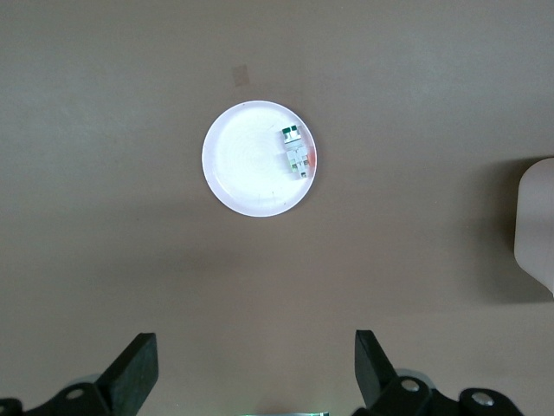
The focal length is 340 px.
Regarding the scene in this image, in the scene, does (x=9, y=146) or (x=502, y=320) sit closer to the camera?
(x=9, y=146)

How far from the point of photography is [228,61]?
521mm

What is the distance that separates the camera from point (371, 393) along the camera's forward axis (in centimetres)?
12.1

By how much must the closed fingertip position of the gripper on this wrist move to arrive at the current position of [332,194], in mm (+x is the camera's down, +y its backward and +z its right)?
(-91, -397, 99)

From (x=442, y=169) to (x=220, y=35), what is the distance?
41.2 cm

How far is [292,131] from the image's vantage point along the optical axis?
51.7cm

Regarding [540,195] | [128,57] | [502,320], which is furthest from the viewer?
[502,320]

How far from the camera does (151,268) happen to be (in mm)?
603

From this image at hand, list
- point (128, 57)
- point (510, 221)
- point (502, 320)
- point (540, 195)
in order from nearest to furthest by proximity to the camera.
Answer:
1. point (540, 195)
2. point (128, 57)
3. point (510, 221)
4. point (502, 320)

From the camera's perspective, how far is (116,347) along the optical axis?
25.30 inches

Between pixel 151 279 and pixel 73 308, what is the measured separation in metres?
0.170

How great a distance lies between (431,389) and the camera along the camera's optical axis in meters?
0.106

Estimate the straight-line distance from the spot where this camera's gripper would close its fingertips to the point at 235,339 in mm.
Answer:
503

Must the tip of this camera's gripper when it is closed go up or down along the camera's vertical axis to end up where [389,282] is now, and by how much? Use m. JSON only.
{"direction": "down", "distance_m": 0.062}

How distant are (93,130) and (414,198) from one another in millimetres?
543

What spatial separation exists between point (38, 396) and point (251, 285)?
1.652 feet

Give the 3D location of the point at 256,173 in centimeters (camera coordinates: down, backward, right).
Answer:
(-6.3, -55.6, -3.8)

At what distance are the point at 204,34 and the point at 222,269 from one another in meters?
0.385

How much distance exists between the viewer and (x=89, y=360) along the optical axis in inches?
25.64

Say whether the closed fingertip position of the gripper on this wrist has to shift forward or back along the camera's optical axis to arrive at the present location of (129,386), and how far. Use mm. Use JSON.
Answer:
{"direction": "back", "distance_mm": 42}

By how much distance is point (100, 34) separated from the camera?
51.8 cm

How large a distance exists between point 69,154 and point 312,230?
0.430 meters

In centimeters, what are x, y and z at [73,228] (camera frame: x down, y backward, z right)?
(2.9, -59.1, -36.7)

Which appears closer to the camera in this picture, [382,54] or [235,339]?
[382,54]

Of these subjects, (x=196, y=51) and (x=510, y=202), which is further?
(x=510, y=202)

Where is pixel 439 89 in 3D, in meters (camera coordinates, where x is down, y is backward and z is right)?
(-0.190, -0.518, 0.249)

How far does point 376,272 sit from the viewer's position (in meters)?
0.590
